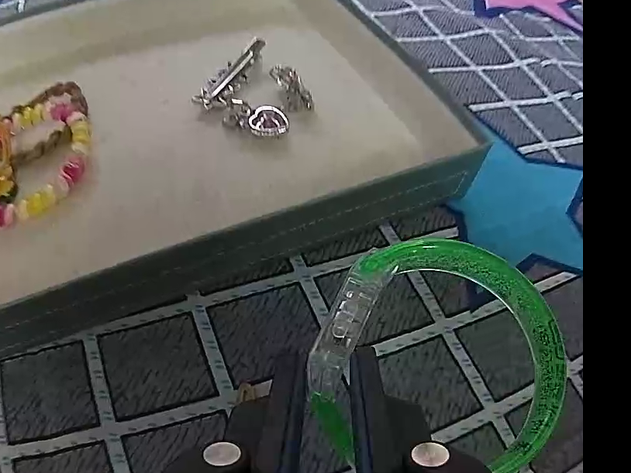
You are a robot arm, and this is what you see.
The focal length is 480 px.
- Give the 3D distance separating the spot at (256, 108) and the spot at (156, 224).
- My estimate is 0.080 m.
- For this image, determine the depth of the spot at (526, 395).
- 0.162 m, roughly.
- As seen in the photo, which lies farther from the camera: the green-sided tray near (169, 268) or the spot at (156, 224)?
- The spot at (156, 224) is the more distant one.
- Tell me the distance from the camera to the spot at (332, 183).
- Around 0.215 m.
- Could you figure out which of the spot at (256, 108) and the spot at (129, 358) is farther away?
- The spot at (256, 108) is more distant.
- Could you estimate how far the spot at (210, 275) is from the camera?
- Looks like 0.173 m.
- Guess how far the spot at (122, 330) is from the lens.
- That's 0.167 m.
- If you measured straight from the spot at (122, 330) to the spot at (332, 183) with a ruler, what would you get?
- Roughly 0.111 m in a straight line.
